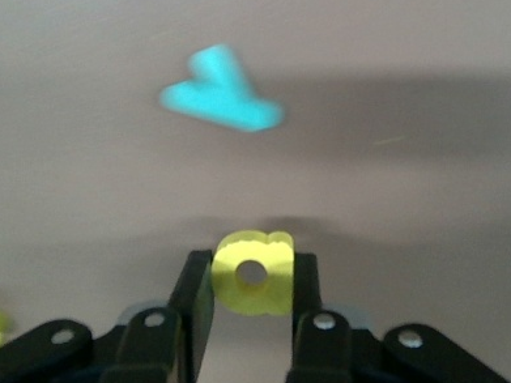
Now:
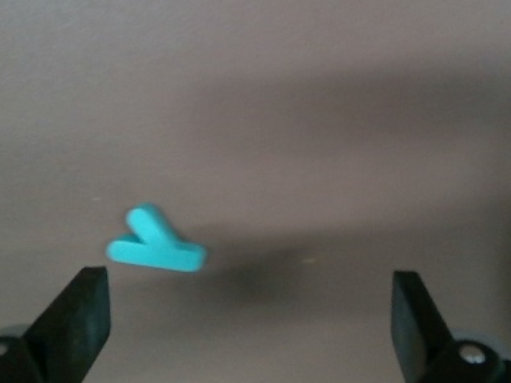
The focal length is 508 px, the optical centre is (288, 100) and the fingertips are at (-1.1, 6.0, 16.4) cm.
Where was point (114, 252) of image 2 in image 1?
[172, 97]
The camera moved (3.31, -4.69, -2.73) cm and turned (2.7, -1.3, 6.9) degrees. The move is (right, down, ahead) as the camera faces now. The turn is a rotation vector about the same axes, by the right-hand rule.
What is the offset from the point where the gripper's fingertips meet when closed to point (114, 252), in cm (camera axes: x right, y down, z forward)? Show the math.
Match in image 1: (172, 97)
Lens distortion: small
With the camera's turn undone = (172, 97) rotated by (-2.7, 1.3, -6.9) degrees = (186, 134)
Parallax in y = 134 - 252 = -118 px
Pixels from centre = 134 - 100 = 34 px
Depth = (focal length * move down - pixels from centre * move ahead) / parallax = (508 * (-4.69) - 34 * (-2.73)) / (-118) = (-2382.52 - (-92.82)) / (-118) = -2289.7 / (-118) = 19.4 cm
Right of the camera = (x - centre x) * depth / focal length = (114 - 288) * 19.4 / 508 = -6.6 cm
Down from the camera = (y - centre y) * depth / focal length = (252 - 100) * 19.4 / 508 = 5.8 cm
Offset = (right, down, depth) - fingertips = (-6.6, 5.8, 19.4) - (-1.1, 6.0, 16.4) = (-5.5, -0.2, 3.0) cm
Between the fingers? no
